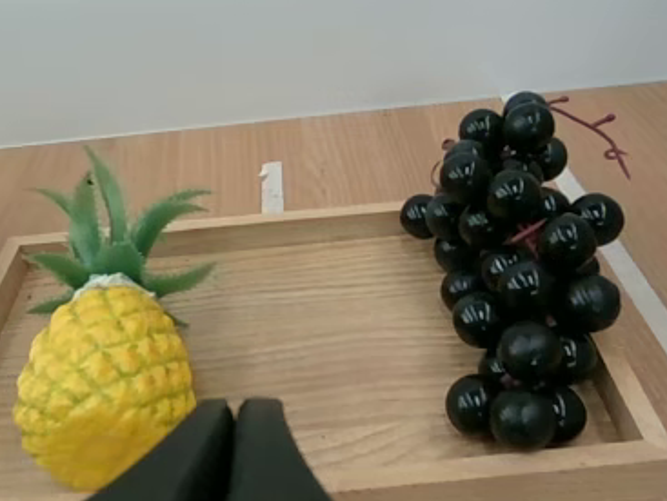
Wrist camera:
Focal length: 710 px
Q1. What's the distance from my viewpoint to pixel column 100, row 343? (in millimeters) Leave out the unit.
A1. 221

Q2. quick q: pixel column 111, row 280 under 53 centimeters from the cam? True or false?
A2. True.

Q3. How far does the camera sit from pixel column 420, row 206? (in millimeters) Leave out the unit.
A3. 323

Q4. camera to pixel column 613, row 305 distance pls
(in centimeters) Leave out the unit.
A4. 24.6

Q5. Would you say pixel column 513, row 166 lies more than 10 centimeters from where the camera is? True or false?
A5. True.

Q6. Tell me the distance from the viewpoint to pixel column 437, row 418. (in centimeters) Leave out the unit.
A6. 26.2

